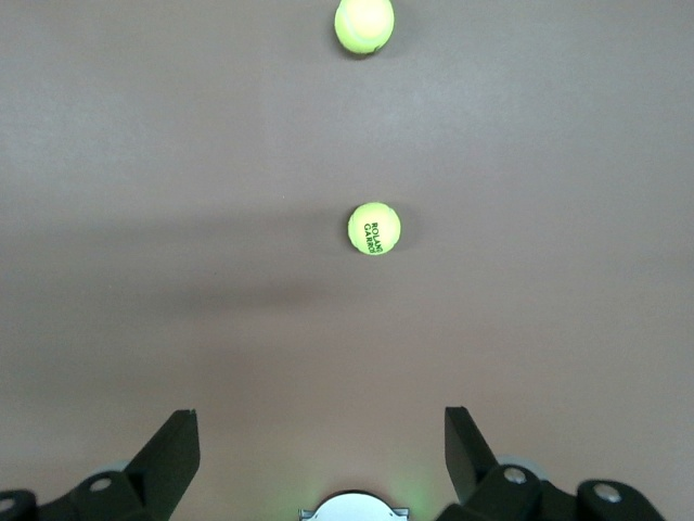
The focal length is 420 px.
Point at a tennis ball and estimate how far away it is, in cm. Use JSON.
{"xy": [364, 22], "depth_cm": 47.0}
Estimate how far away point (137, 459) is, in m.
0.12
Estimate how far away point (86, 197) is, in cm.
57.6
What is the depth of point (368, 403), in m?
0.66
